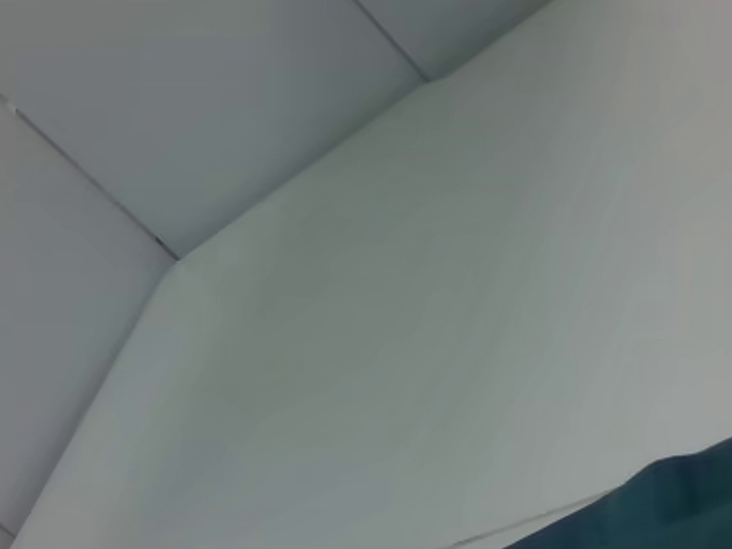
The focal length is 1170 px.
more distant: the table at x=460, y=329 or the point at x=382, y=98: the point at x=382, y=98
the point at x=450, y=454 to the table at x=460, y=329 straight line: 10.9 centimeters
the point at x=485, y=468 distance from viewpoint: 56.2 centimeters
